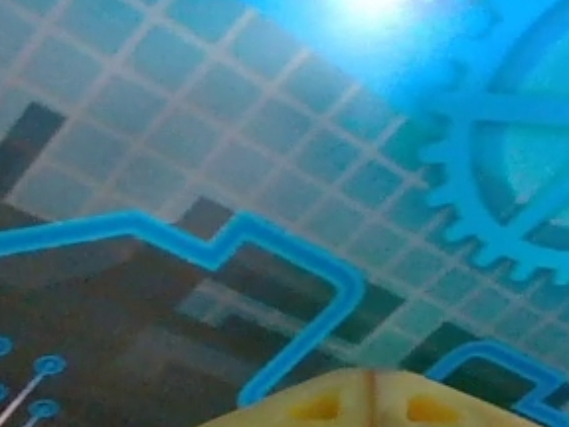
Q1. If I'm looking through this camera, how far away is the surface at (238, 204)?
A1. 46.5 cm

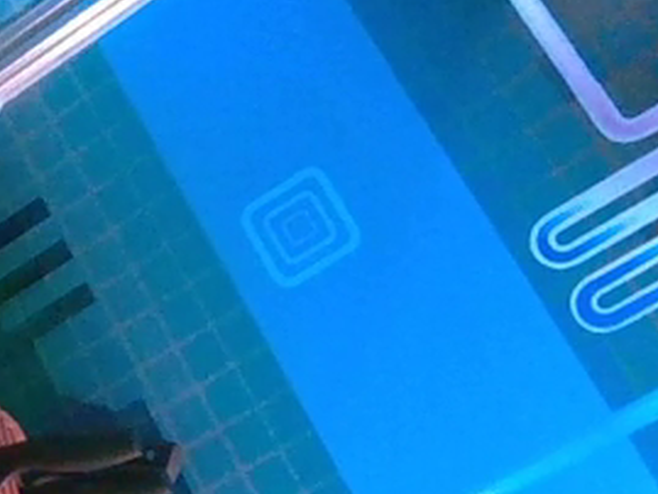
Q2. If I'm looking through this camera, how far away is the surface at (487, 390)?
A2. 71.0 cm

